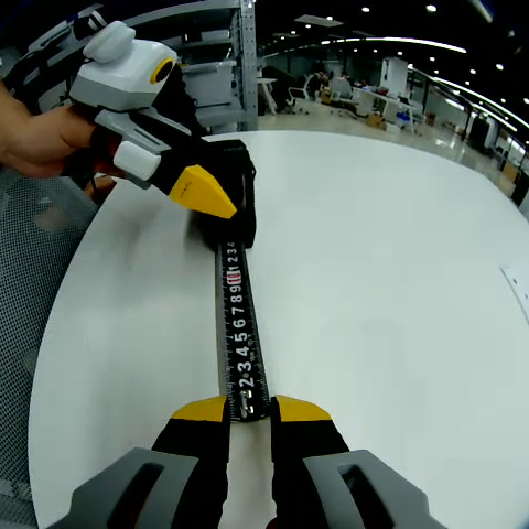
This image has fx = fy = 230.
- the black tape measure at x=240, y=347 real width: 26 mm
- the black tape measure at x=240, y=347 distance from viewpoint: 134 mm
